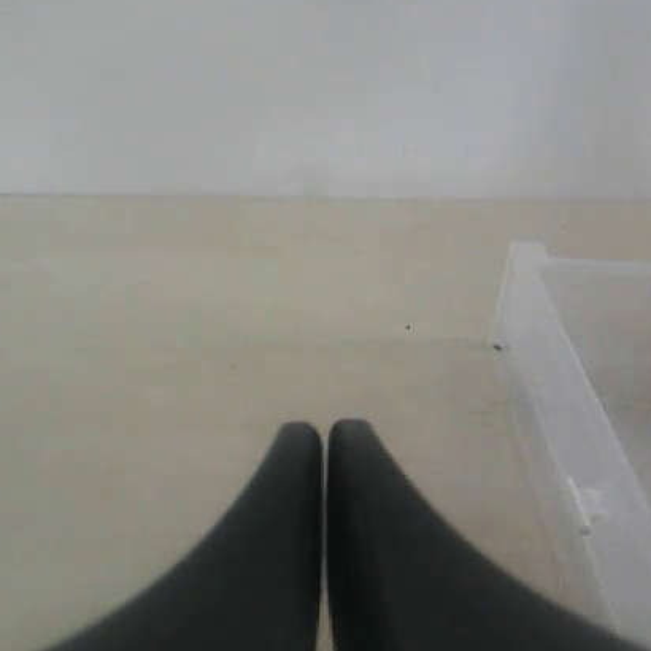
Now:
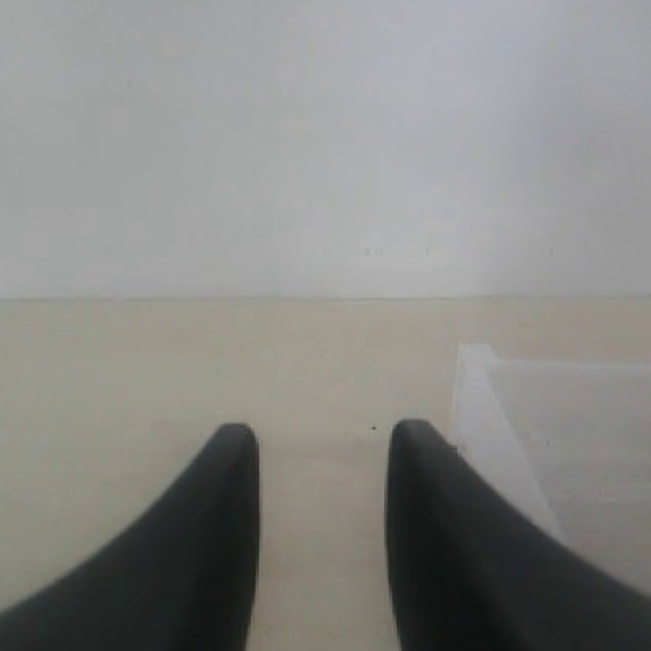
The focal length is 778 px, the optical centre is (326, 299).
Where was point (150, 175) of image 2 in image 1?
[182, 65]
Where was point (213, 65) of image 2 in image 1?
out of view
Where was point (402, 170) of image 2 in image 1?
[447, 62]
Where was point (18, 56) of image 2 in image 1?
out of view
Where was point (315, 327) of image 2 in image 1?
[352, 228]
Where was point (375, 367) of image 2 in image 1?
[415, 268]
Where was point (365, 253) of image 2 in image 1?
[405, 151]
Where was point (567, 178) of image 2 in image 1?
[622, 72]
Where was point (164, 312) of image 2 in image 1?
[198, 210]
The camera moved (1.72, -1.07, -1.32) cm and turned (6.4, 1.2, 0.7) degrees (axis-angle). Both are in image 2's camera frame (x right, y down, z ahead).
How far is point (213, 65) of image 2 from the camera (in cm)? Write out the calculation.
Same point in image 1: out of view, so can't triangulate
Depth by eye ~ 60.5 cm
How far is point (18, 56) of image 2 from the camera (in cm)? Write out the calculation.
Same point in image 1: out of view, so can't triangulate
Depth by eye ~ 59.0 cm
